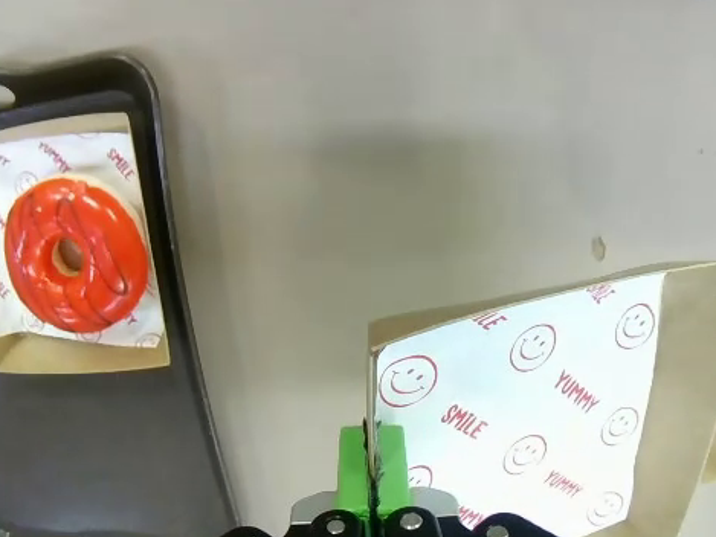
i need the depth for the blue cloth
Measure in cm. I don't see any blue cloth in this image.
What's the depth to the red donut in cm? 28.9 cm.
Give a pixel on any box, and its distance along the optical axis in cm. 564,405, 17.2 cm
